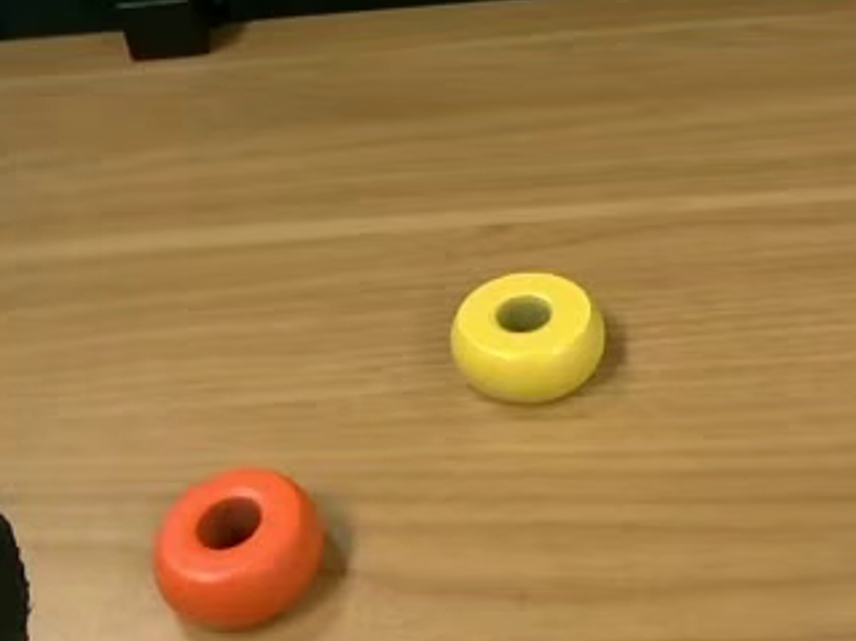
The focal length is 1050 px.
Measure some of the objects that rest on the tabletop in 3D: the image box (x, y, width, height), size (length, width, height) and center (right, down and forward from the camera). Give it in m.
- red ring: [156, 469, 169, 161]; [0.041, 0.037, 0.021]; [-0.047, 0.063, 0.288] m
- yellow ring: [451, 274, 155, 131]; [0.046, 0.038, 0.021]; [0.033, 0.009, 0.336] m

